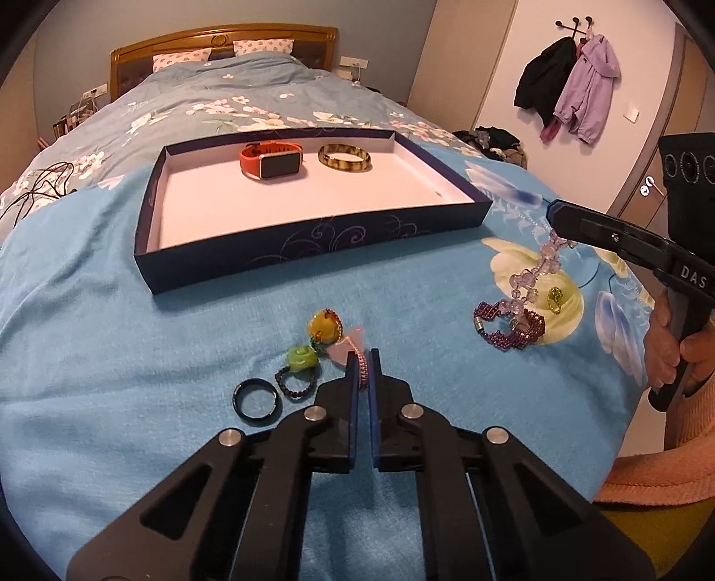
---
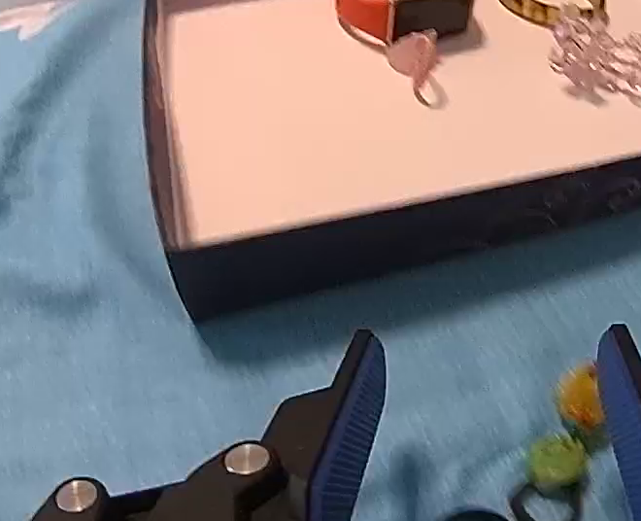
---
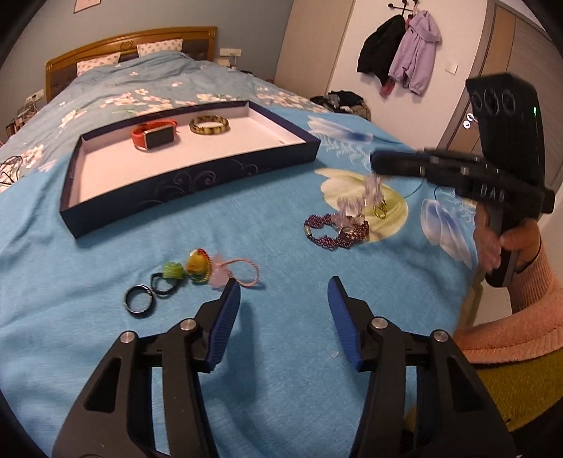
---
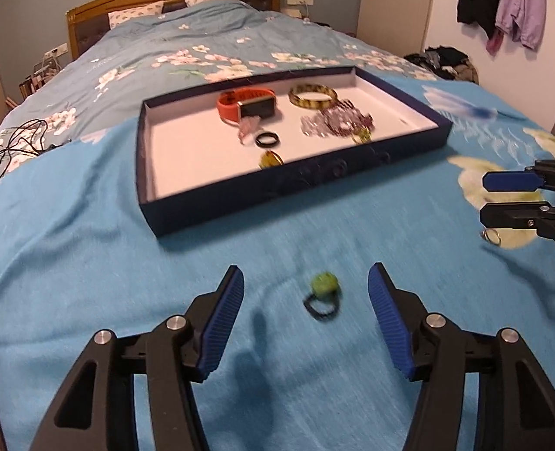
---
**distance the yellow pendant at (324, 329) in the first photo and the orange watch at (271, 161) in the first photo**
0.174 m

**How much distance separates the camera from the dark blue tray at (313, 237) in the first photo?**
0.170 m

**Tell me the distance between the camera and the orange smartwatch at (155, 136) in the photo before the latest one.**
0.220 m

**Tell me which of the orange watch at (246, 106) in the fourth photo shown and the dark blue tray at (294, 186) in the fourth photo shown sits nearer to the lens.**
The dark blue tray

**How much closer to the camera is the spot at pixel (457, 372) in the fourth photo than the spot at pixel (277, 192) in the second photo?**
0.150 m

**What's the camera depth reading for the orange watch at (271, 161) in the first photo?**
0.225 m

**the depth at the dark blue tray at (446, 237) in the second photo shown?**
0.170 m

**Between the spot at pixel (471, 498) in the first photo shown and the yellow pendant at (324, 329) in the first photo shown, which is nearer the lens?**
The spot at pixel (471, 498) in the first photo shown

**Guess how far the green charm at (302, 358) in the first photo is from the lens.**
0.126 m

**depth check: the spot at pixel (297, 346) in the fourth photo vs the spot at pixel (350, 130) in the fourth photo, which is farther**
The spot at pixel (350, 130) in the fourth photo

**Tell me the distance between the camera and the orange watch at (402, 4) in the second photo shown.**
0.231 m

